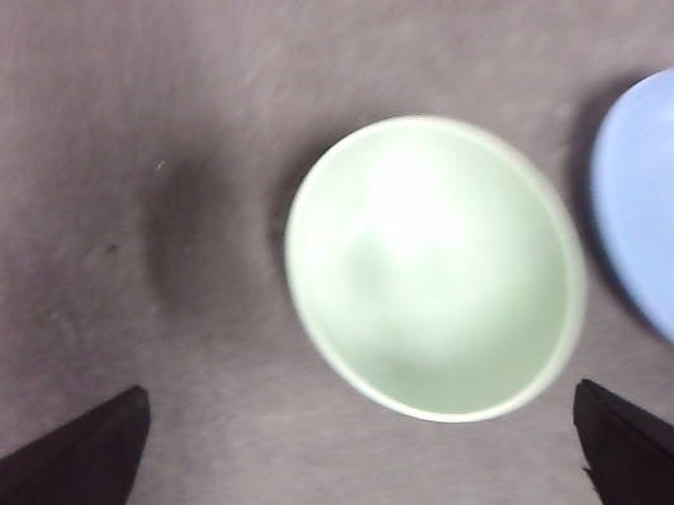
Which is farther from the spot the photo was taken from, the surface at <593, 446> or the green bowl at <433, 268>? green bowl at <433, 268>
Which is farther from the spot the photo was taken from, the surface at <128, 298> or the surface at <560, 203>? surface at <560, 203>
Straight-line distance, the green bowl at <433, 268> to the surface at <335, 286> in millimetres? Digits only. 58
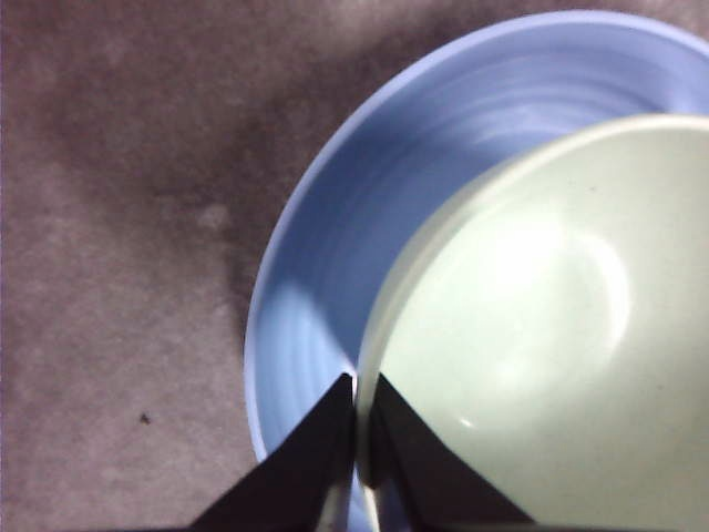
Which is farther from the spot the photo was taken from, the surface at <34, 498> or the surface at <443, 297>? surface at <34, 498>
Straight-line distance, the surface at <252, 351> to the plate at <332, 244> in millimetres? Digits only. 41
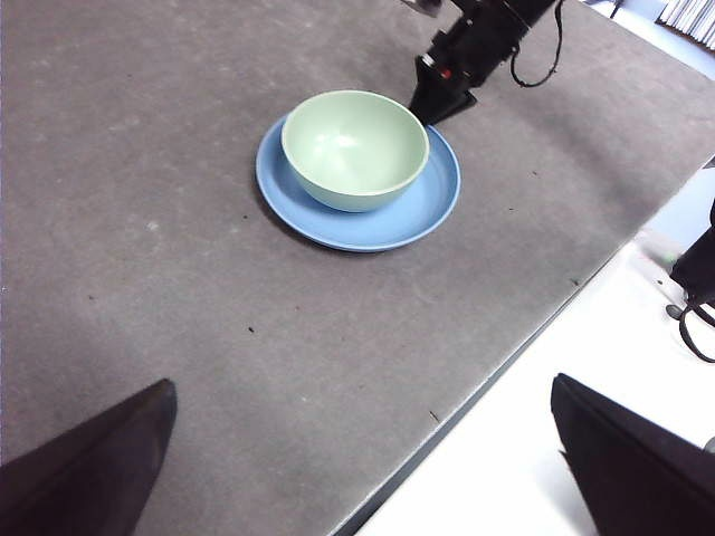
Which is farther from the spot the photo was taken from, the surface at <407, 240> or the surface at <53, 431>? surface at <407, 240>
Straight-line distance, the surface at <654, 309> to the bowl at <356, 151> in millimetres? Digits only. 339
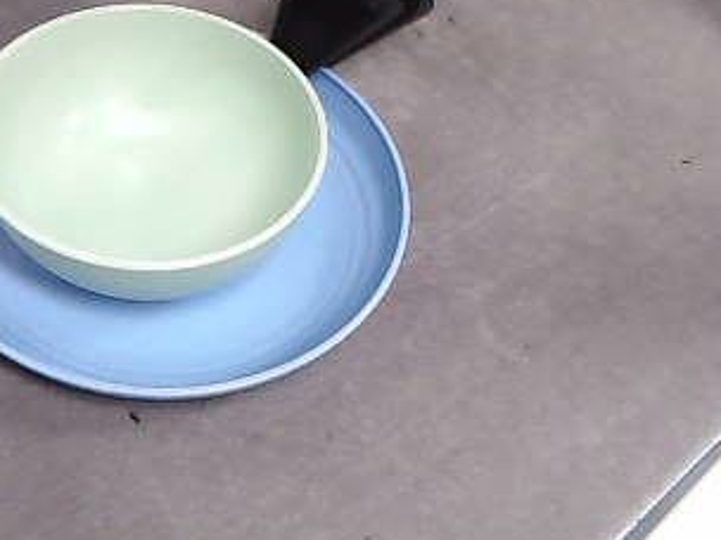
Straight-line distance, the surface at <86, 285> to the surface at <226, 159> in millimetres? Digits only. 92
